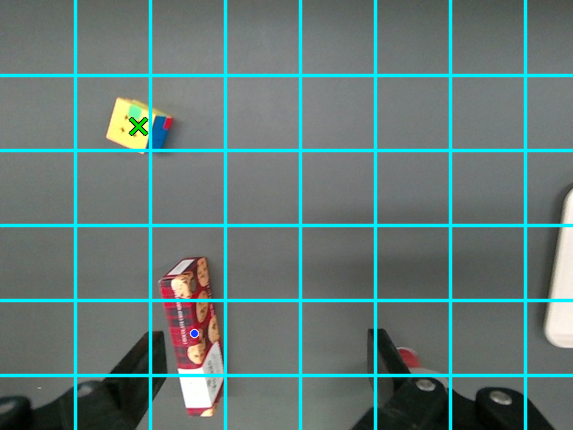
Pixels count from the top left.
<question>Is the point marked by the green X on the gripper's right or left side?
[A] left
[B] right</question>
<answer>A</answer>
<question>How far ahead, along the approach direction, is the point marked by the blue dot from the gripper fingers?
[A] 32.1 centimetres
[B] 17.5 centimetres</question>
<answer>A</answer>
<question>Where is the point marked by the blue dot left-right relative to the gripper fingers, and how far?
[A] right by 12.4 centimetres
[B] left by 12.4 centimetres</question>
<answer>B</answer>
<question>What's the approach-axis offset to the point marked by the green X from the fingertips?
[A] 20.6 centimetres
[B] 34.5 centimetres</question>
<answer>B</answer>
